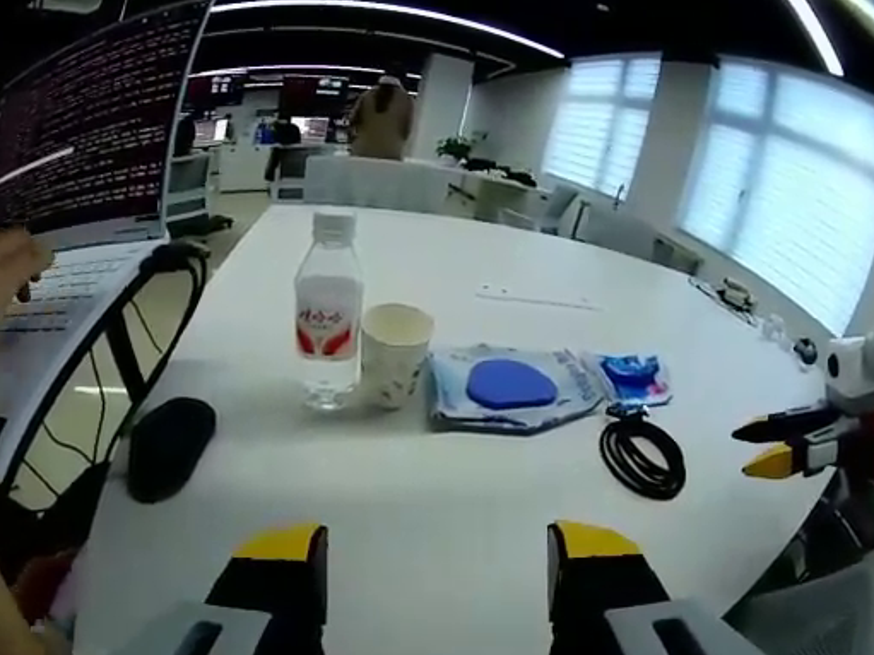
> What does the paper cup at (395, 354) measure lengthwise? Tell me briefly.
Approximately 4 inches.
> From this photo, how wide is the paper cup at (395, 354)? Answer in a sentence.
That'd be about 2 inches.
> Which one is closer to the lens, the white table at (445, 527) or the paper cup at (395, 354), in this image? Answer in a sentence.
Pretty sure it's the white table.
> Is the blue packet at (630, 375) nearer the camera than the black mouse at (170, 445), or is it the reverse? Answer in a sentence.
The black mouse is in front.
> What's the straight distance from the white table at (445, 527) over to the paper cup at (395, 354)? Tell me briefly.
Around 6 inches, point to point.
